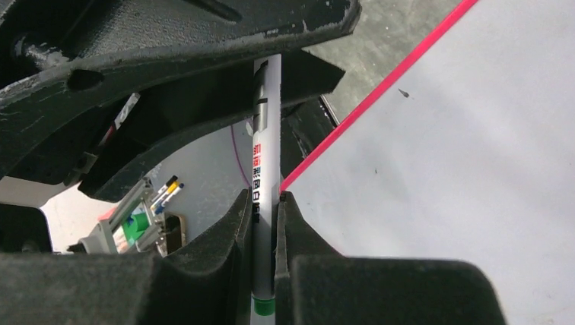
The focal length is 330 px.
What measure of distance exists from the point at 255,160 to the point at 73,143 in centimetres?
7.4

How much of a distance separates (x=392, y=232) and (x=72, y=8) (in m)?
0.25

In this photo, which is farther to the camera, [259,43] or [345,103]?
[345,103]

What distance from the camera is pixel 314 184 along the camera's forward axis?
266 millimetres

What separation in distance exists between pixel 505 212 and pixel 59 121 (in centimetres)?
26.3

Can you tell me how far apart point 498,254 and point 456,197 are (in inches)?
2.32

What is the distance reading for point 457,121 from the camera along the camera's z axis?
0.692 ft

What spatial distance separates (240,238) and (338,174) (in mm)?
175

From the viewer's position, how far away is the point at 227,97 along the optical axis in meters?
0.14

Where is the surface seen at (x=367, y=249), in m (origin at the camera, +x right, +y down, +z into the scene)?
(0.068, 0.074, 0.283)

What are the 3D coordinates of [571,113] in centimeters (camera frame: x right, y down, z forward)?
(16.4, -2.8, 19.0)

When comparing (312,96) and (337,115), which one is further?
(337,115)

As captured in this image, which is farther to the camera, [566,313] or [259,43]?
[566,313]

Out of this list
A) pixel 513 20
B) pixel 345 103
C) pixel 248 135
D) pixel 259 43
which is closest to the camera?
pixel 259 43

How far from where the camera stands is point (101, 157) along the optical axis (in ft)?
0.46

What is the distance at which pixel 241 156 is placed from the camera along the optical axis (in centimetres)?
57.6

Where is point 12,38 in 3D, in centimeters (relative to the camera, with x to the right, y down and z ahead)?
(-7.4, -3.3, 8.6)

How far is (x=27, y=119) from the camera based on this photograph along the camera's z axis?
88mm

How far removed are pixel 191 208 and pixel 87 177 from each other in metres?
0.57

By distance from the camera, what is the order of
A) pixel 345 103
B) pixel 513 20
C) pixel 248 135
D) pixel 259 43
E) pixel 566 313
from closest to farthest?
pixel 259 43
pixel 513 20
pixel 566 313
pixel 345 103
pixel 248 135

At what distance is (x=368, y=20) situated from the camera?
1.340ft

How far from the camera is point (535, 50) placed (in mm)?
180

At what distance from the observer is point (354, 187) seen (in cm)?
25.7
